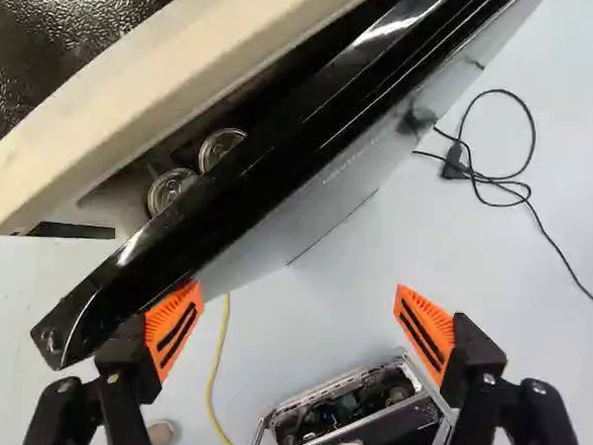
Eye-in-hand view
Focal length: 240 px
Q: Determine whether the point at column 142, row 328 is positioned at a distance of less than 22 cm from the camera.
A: yes
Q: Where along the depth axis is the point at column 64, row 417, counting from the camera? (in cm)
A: 8.4 cm
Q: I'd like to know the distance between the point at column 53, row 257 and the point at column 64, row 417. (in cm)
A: 134.5 cm
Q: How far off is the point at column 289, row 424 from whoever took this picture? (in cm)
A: 74.2 cm
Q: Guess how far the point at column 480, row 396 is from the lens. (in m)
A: 0.091 m
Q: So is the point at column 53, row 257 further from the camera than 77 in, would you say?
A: no
